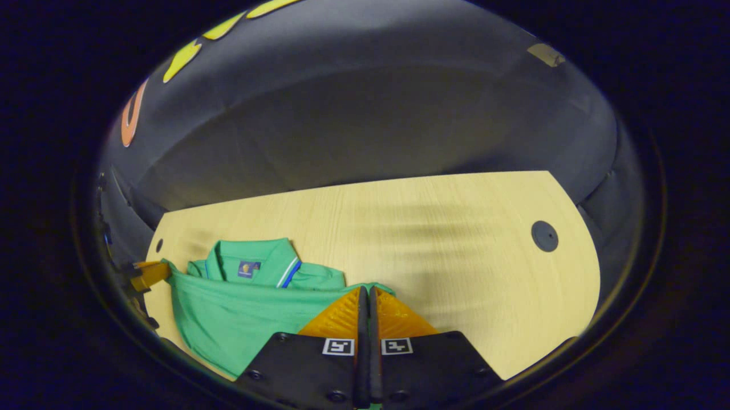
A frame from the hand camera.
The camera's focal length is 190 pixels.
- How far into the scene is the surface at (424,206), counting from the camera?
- Roughly 0.234 m.
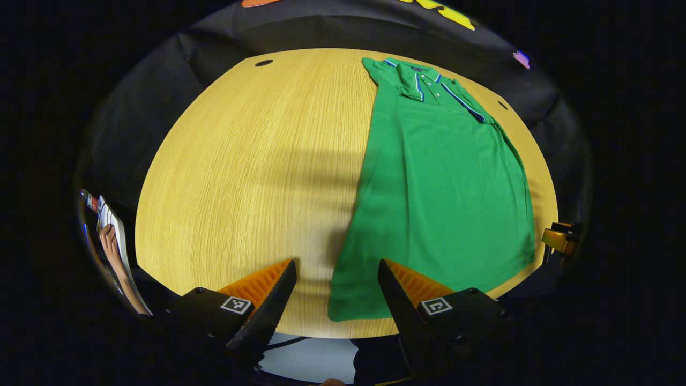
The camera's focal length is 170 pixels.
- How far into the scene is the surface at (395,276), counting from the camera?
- Roughly 0.102 m.
